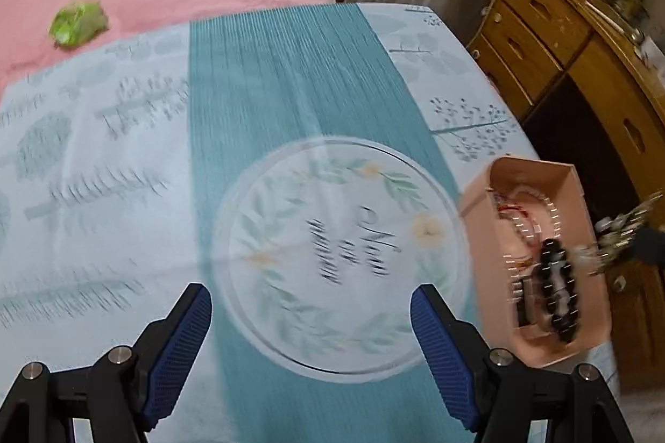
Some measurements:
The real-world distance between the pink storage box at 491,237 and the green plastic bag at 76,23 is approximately 76 centimetres.
